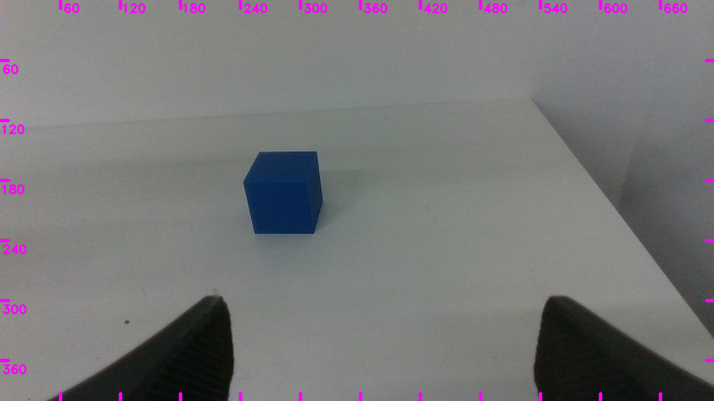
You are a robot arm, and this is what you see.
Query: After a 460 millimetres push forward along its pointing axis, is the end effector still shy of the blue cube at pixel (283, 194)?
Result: No.
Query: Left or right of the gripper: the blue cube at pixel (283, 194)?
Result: left
